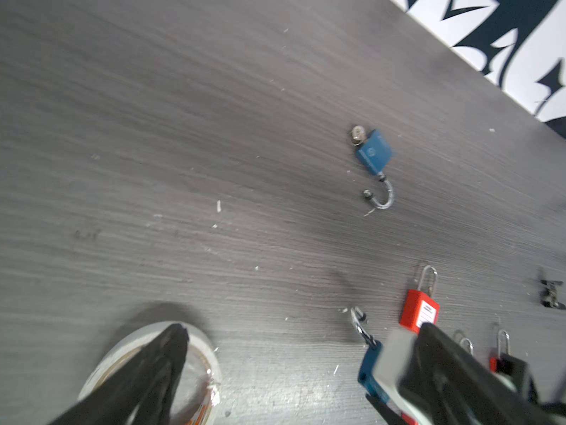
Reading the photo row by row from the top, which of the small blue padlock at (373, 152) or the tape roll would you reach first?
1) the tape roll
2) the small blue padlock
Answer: 2) the small blue padlock
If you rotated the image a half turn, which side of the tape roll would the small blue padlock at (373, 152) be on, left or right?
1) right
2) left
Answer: 2) left
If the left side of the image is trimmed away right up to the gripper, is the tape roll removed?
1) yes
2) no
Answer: 1) yes
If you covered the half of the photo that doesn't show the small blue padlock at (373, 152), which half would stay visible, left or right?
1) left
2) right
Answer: 2) right
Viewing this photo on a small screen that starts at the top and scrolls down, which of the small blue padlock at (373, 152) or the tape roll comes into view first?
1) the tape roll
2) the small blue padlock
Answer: 2) the small blue padlock
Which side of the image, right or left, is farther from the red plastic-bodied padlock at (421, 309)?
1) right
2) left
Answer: 2) left
